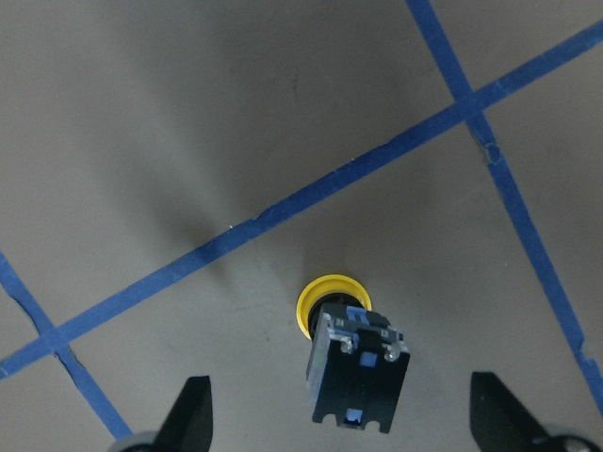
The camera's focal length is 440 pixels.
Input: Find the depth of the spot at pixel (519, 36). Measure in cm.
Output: It's about 19.9 centimeters away.
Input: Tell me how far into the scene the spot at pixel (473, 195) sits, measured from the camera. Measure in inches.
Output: It's roughly 8.3 inches from the lens.
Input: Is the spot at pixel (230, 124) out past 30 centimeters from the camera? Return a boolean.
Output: False
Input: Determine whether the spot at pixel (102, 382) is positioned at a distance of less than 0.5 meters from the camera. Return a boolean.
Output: True
